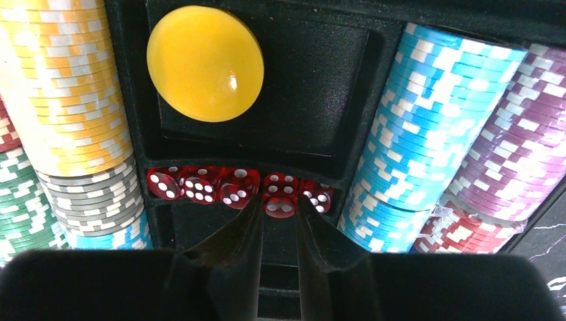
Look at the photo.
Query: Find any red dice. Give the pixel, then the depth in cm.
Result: (237, 189), 14 cm
